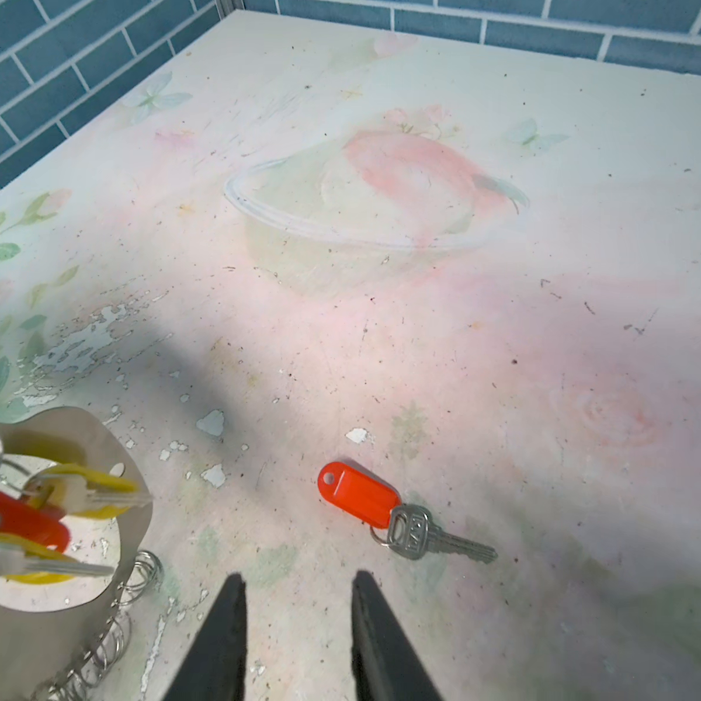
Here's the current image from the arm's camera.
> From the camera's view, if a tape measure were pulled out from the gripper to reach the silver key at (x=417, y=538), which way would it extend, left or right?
Right
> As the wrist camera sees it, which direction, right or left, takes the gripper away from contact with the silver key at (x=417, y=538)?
Left
